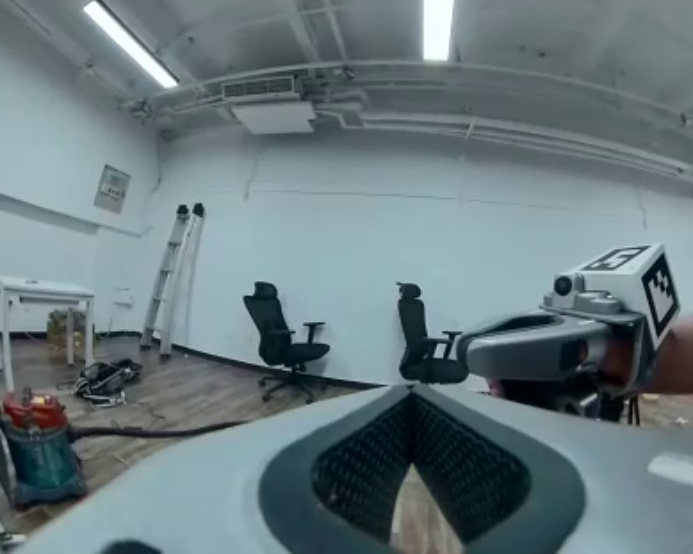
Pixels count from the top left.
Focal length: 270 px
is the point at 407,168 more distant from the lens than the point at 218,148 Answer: no
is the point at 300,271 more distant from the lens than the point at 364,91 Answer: yes
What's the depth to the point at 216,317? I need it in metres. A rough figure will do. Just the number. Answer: 3.3
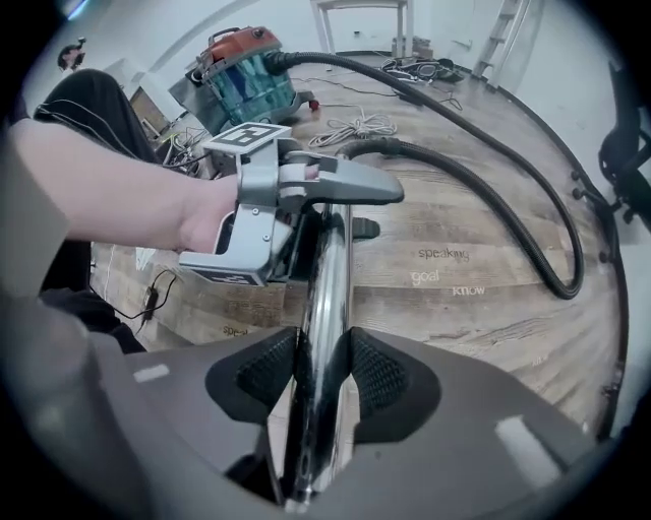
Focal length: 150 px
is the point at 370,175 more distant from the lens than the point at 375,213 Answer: no
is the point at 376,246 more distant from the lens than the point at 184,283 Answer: no
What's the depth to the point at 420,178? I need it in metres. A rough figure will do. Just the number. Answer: 0.3
